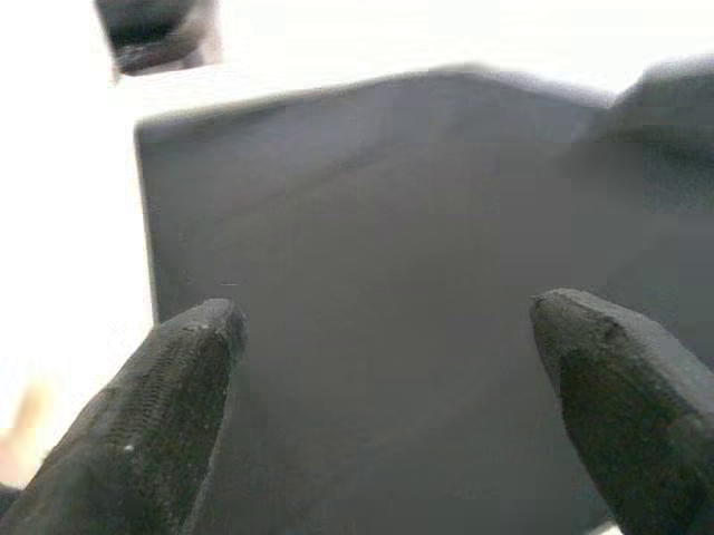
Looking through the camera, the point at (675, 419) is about 2.4 inches away.
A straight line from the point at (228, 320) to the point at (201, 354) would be 0.5 inches long.
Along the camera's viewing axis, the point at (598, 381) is 2.9 inches out.
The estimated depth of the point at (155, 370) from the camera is 2.7 inches.
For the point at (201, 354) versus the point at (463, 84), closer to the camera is the point at (201, 354).
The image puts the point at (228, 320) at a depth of 3.5 inches.
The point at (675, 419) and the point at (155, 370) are 2.9 inches apart.
